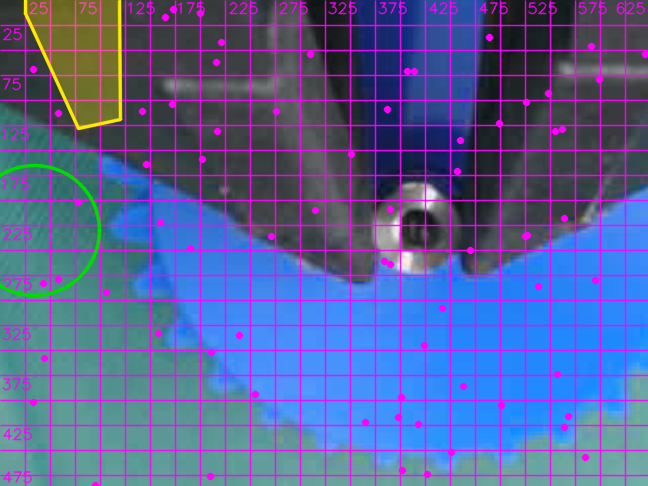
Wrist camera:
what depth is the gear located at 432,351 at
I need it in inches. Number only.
6.7
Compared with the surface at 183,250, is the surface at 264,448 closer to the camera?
No
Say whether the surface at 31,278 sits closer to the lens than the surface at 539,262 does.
No
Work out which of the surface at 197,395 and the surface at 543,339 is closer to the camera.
surface at 543,339
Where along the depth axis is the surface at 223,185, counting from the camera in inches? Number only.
4.4
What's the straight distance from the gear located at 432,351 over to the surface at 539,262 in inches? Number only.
0.7
